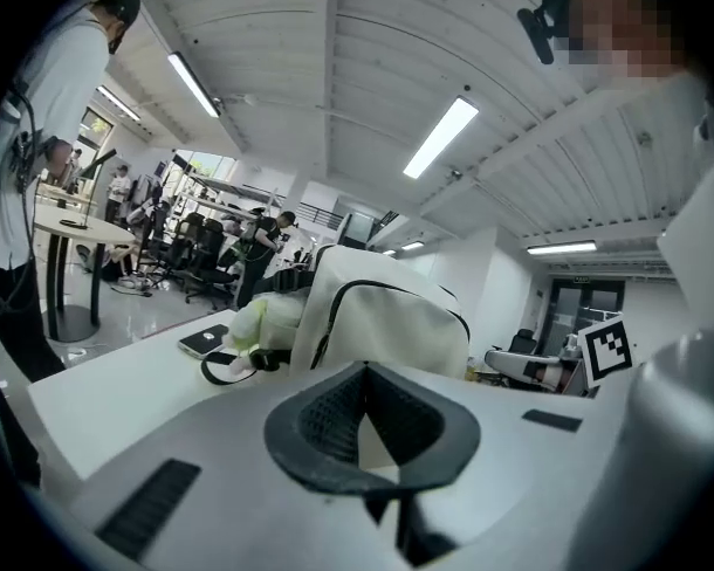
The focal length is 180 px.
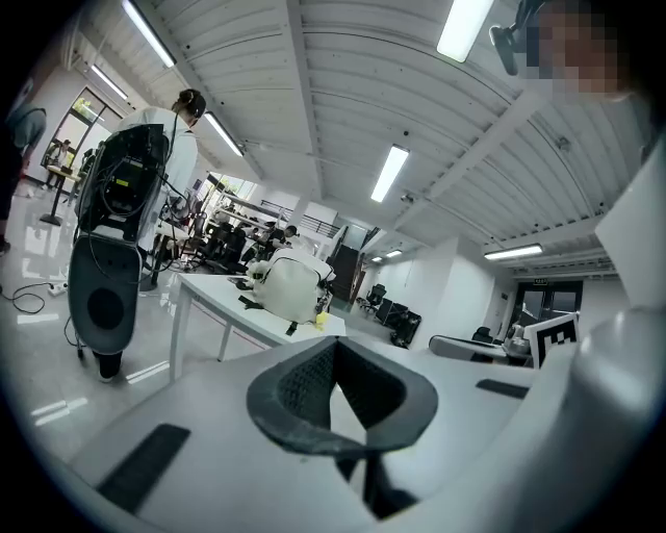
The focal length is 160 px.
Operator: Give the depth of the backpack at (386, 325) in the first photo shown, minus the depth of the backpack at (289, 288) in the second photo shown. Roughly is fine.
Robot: -0.5 m
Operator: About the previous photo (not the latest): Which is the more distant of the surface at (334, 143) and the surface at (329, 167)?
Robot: the surface at (329, 167)
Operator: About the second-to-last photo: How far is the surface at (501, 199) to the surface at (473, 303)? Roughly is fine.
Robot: around 1.8 m
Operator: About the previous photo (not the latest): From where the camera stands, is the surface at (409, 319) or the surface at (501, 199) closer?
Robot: the surface at (409, 319)
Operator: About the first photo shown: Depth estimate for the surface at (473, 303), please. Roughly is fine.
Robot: around 2.8 m
